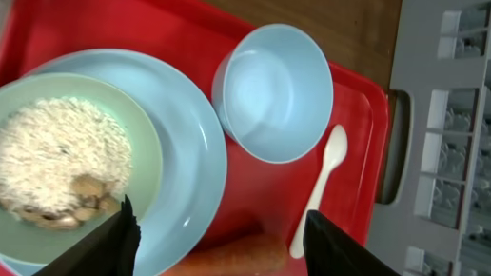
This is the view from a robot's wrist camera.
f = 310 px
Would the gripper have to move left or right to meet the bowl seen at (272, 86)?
right
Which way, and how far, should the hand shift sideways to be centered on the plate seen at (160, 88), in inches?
2.0 to the left
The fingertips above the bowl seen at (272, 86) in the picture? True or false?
false
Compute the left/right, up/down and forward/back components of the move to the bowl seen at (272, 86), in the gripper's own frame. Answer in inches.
2.1 to the right; 1.5 down; 9.0 forward
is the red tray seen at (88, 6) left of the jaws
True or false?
true
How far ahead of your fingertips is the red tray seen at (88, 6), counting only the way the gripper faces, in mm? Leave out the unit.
179
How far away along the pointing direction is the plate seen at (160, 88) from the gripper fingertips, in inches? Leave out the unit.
6.8
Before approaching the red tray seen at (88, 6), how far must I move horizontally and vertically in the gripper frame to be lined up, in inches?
4.0 to the left; 1.8 up
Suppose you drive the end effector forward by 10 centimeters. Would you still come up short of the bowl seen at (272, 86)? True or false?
true
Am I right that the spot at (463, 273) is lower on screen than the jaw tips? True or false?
true
